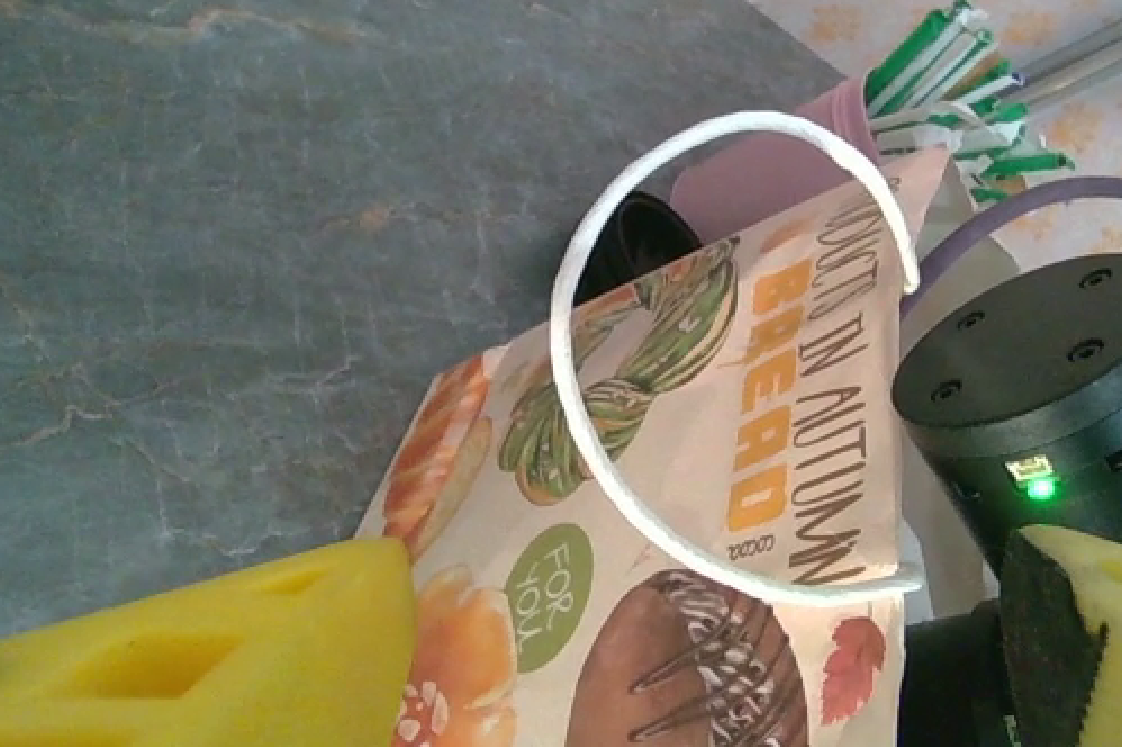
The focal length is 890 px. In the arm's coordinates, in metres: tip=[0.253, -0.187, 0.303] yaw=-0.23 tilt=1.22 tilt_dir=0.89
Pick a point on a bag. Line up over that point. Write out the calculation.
Bag: pixel (578, 662)
Spot straight below the gripper: left of the picture
Error right in the picture ≈ 0.090 m
Error up in the picture ≈ 0.009 m
Picture right, in the arm's axes = (cos(yaw), sin(yaw)) = (cos(-0.23), sin(-0.23)) = (0.974, -0.228)
Picture up, in the arm's axes = (-sin(yaw), cos(yaw)) = (0.228, 0.974)
Move = error right · picture right + error up · picture up = 0.090 · (0.974, -0.228) + 0.009 · (0.228, 0.974) = (0.090, -0.012) m
New position = tip + move = (0.253, -0.187) + (0.090, -0.012) = (0.343, -0.199) m
Distance to move = √(0.090² + (-0.012)²) = 0.091 m
Lined up before moving (within 0.02 m)? 0.091 ≥ 0.02, so no
